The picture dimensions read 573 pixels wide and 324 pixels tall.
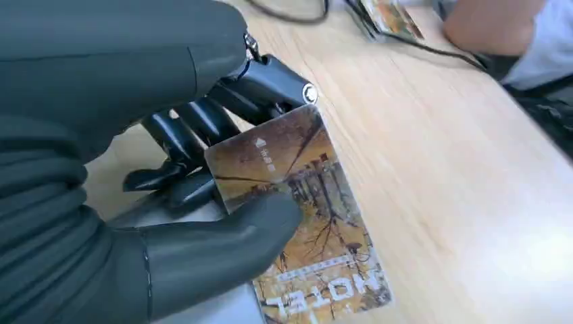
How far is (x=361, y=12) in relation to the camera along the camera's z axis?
316 millimetres

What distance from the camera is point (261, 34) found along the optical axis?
0.854ft

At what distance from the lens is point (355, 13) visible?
32.4 centimetres

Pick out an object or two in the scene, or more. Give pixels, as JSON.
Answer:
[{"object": "card", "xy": [321, 226]}]
